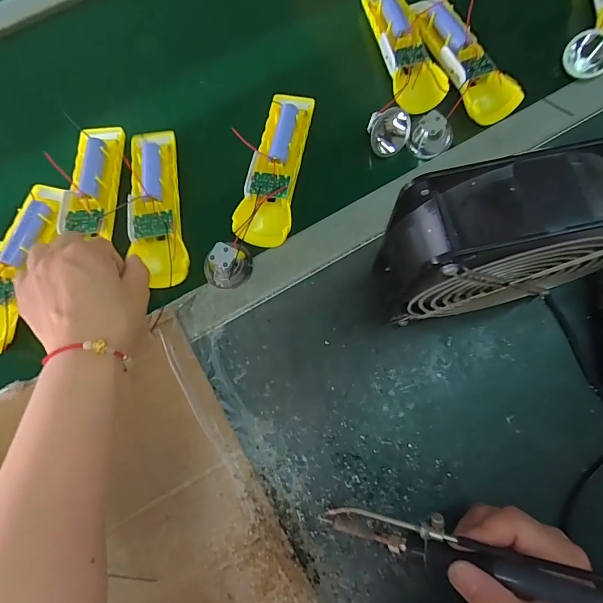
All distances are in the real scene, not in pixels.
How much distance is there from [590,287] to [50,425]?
1.305 feet

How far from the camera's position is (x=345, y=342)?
1.114 ft

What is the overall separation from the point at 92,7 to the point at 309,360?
0.518 meters

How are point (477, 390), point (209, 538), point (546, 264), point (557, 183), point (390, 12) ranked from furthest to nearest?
point (390, 12)
point (477, 390)
point (209, 538)
point (546, 264)
point (557, 183)

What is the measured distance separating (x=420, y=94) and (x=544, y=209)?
224mm

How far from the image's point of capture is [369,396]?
329 millimetres

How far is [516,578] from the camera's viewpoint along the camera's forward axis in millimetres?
227

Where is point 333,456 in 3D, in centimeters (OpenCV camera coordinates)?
(2.5, 12.4, 31.5)

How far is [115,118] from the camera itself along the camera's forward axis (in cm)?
57.6

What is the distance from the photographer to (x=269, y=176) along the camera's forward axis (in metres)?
0.362

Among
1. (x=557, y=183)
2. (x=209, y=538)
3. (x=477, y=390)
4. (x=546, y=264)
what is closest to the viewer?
(x=557, y=183)

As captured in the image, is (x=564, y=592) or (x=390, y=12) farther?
(x=390, y=12)

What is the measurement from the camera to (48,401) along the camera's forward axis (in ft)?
0.756

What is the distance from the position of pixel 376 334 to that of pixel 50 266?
0.812 feet

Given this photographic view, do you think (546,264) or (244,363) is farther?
(244,363)

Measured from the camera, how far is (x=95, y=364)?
24.6cm

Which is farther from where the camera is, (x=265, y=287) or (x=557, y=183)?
(x=265, y=287)

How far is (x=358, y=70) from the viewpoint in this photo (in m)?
0.450

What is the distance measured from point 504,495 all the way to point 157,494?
265mm

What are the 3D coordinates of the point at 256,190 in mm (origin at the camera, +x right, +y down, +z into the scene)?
(-40, -98, 357)

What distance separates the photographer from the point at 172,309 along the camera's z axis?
1.134 ft

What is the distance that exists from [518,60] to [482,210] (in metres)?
0.357

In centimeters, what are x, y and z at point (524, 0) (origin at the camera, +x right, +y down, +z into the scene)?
(24.2, -32.6, 44.3)
